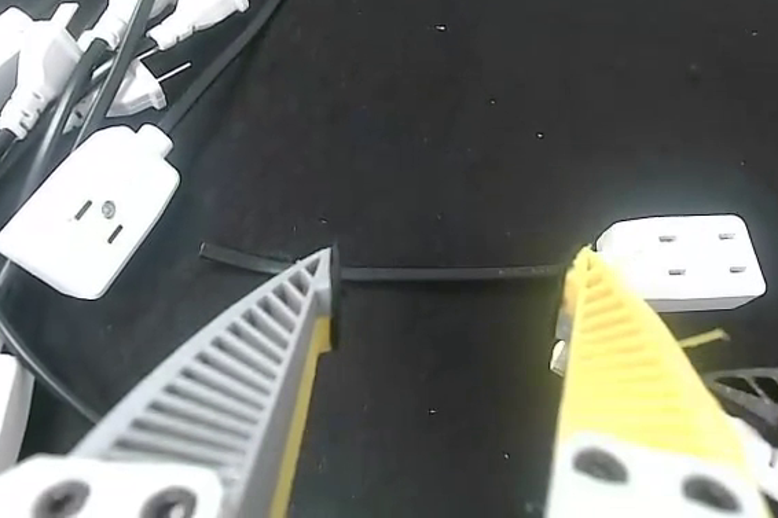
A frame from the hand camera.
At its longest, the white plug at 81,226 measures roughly 5.7 cm.
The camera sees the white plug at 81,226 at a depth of 18.5 cm.
